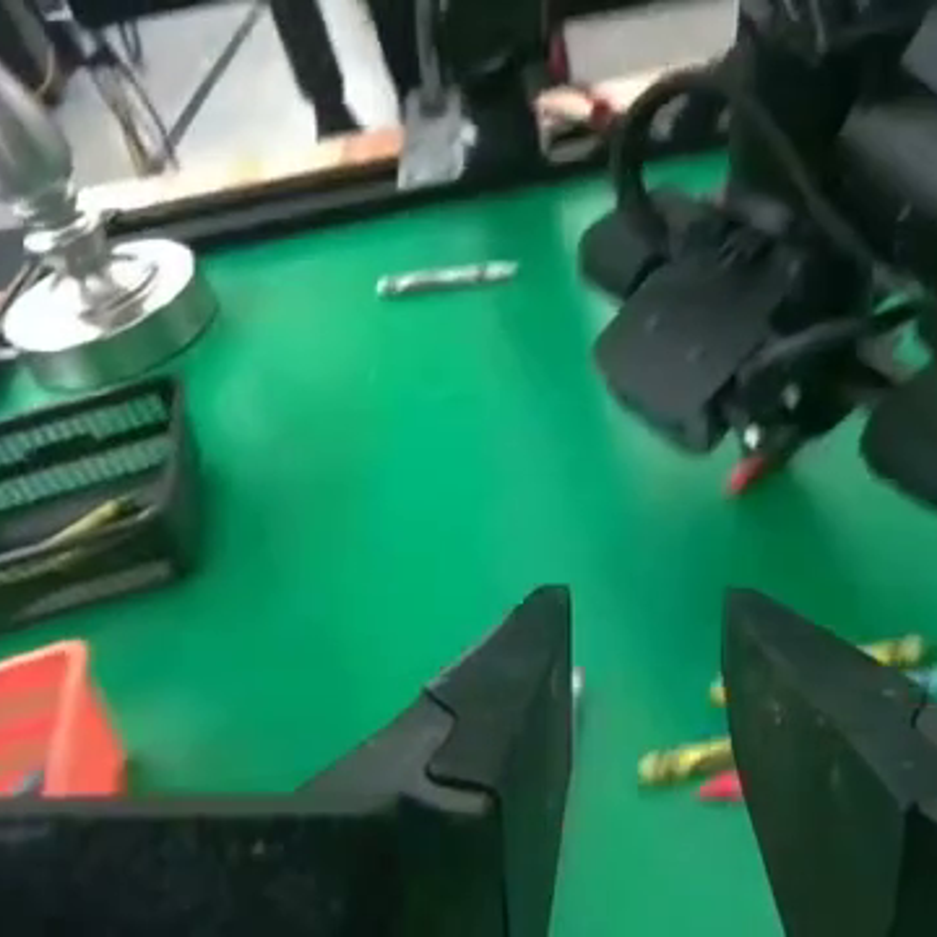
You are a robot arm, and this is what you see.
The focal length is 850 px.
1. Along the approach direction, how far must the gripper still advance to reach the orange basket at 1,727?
approx. 16.6 centimeters
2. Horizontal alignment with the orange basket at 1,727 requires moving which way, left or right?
left
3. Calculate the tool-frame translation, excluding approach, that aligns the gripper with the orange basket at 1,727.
22.6 centimeters left, 14.1 centimeters down
